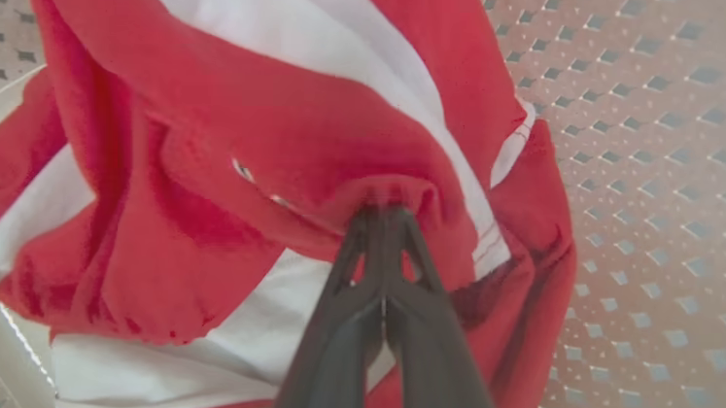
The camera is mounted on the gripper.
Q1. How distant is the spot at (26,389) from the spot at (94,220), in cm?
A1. approximately 12.0 cm

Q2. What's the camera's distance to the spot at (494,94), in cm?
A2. approximately 17.1 cm

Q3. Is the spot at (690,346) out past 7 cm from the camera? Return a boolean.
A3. true

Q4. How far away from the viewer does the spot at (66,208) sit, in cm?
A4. approximately 13.9 cm

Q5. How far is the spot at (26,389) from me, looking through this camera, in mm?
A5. approximately 203 mm

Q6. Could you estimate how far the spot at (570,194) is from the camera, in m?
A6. approximately 0.225 m

